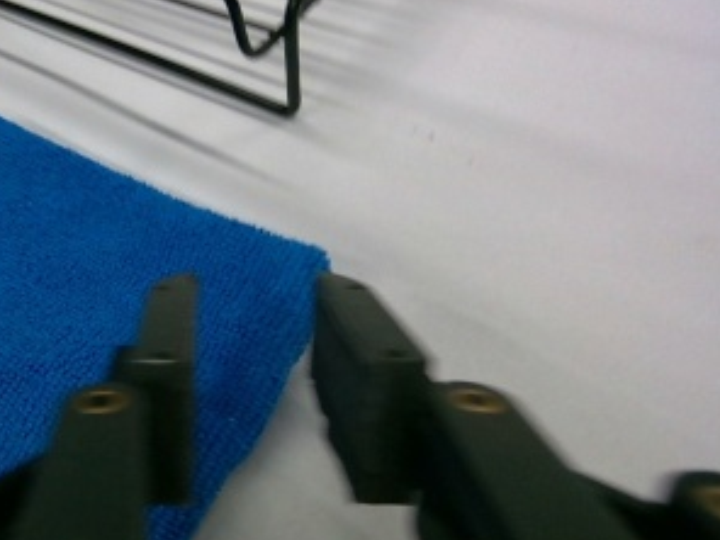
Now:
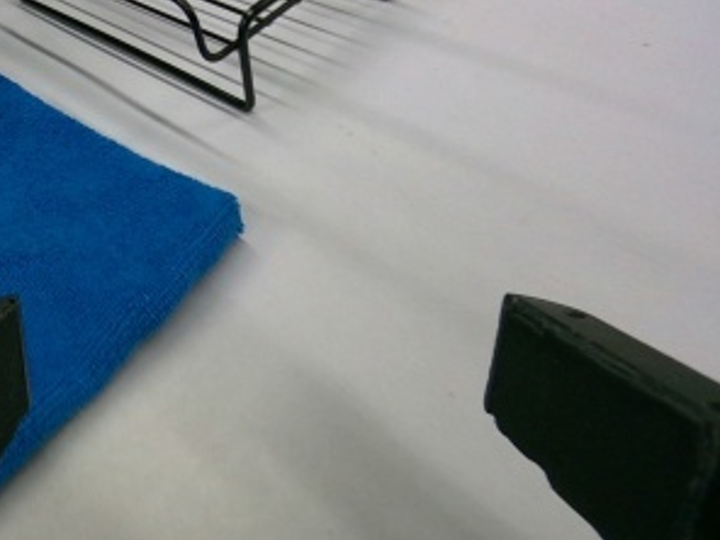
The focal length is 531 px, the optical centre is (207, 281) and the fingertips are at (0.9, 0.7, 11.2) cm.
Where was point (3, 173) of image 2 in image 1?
out of view
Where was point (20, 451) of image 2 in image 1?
out of view
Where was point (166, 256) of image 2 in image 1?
[246, 351]
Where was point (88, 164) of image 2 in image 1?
[100, 212]
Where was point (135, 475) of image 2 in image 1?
out of view
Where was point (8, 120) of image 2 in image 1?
out of view
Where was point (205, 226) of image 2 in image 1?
[293, 300]
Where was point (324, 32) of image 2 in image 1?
[363, 8]
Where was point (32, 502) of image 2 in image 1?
out of view
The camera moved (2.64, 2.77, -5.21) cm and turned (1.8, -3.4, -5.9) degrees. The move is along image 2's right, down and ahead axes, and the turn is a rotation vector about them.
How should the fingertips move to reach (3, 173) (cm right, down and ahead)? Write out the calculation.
In image 1: out of view, so can't triangulate
Depth ≈ 21.5 cm
Right of the camera = (x - centre x) * depth / focal length = (3 - 207) * 21.5 / 531 = -8.3 cm
Down from the camera = (y - centre y) * depth / focal length = (173 - 281) * 21.5 / 531 = -4.4 cm
From the fingertips = (right, down, depth) - fingertips = (-8.3, -4.4, 21.5) - (0.9, 0.7, 11.2) = (-9.2, -5.1, 10.3) cm
Would the fingertips close on that exact spot? no
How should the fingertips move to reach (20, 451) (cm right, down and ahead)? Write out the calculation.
In image 1: out of view, so can't triangulate
Depth ≈ 15.2 cm
Right of the camera = (x - centre x) * depth / focal length = (20 - 207) * 15.2 / 531 = -5.4 cm
Down from the camera = (y - centre y) * depth / focal length = (451 - 281) * 15.2 / 531 = 4.9 cm
From the fingertips = (right, down, depth) - fingertips = (-5.4, 4.9, 15.2) - (0.9, 0.7, 11.2) = (-6.3, 4.2, 4.0) cm
Would the fingertips close on that exact spot? no
